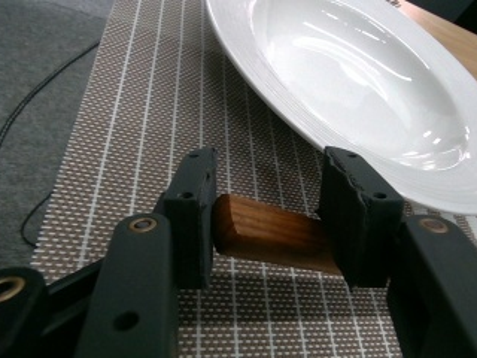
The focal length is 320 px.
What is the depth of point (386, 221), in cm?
7.7
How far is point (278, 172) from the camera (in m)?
0.16
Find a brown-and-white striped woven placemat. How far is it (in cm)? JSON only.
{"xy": [170, 102], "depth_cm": 15.4}
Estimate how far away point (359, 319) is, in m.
0.13
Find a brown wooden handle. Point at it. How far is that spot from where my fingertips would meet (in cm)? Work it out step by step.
Where the fingertips would meet: at (277, 184), depth ≈ 11.2 cm
Brown wooden handle: at (266, 234), depth ≈ 9.1 cm
Ahead = object depth − fingertip depth = 9.1 − 11.2 = -2.1 cm
Right of the fingertips ≈ -0.5 cm
Down from the fingertips ≈ 1.4 cm
Distance = √(ahead² + right² + down²) = √((-2.1)² + (-0.5)² + 1.4²) = 2.6 cm
